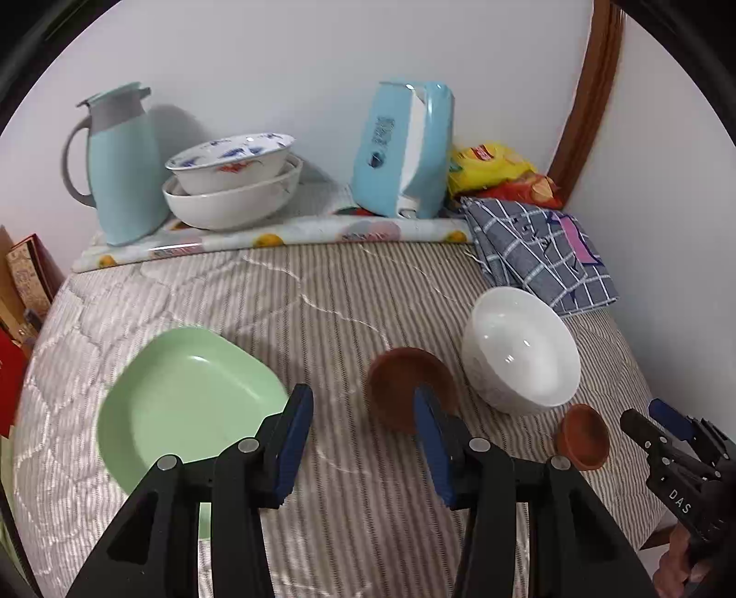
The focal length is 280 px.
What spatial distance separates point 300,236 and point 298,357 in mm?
155

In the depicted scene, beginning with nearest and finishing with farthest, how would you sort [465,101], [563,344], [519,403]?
[519,403], [563,344], [465,101]

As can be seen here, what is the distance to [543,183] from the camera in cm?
36.5

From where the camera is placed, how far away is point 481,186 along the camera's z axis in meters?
0.405

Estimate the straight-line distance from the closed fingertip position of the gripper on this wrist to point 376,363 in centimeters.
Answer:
8.5

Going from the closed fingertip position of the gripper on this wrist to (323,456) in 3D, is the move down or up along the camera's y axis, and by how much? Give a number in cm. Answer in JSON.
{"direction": "down", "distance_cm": 6.7}

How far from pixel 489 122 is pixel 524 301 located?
0.413m

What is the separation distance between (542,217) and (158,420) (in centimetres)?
52.3

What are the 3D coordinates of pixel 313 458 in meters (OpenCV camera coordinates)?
(-0.037, 0.103, 0.190)

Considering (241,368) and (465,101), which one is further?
(465,101)

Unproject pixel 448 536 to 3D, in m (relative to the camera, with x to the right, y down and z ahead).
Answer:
(0.063, 0.162, 0.159)

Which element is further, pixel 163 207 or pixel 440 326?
pixel 163 207

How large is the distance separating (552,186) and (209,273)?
1.811 ft

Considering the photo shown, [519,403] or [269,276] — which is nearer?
[519,403]

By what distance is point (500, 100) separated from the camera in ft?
1.221

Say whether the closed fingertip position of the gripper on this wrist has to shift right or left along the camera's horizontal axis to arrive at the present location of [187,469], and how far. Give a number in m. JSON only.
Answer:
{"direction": "left", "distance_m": 0.054}

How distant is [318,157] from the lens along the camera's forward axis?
1.395 ft

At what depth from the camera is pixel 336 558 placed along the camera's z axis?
5.62 inches

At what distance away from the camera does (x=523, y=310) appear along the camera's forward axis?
0.250 m

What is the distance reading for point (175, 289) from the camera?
0.884ft

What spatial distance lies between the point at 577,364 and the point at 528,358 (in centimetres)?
5.4

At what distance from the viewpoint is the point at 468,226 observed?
363 millimetres

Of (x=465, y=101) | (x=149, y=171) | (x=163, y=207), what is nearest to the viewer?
(x=149, y=171)

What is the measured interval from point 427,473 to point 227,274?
0.284m

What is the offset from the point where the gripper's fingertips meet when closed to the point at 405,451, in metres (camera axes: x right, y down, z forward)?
(0.033, 0.068, 0.070)

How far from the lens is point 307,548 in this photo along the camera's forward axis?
5.72 inches

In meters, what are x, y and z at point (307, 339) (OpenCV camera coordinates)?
(-0.051, 0.018, 0.254)
